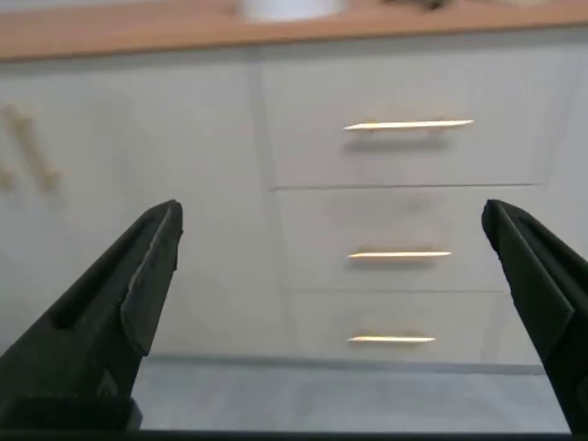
Q: Distance, the point at (325, 304) to the point at (244, 243)? Give it in centimeters.
A: 19.8 centimeters.
Q: What's the depth of the point at (510, 39) in this frame? Give it in centimeters.
A: 47.2 centimeters.
Q: From where this photo was taken, how far away is the point at (86, 234)? Give it in centimeters.
A: 72.3 centimeters.
Q: I want to know how far the point at (577, 136) is from the camera. Give it in centimeters.
A: 53.6 centimeters.
Q: Does the point at (490, 333) fall at a range of less than 190 centimeters from the camera? Return a boolean.
A: True
